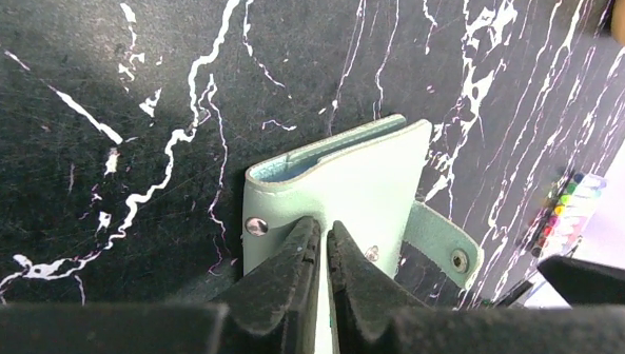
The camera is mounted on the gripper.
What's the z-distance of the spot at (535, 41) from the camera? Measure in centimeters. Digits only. 23.2
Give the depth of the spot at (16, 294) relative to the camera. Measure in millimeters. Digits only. 100
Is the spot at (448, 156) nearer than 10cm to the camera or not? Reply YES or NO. NO
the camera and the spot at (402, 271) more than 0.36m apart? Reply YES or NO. NO
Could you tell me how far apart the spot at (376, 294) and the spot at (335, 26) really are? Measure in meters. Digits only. 0.079
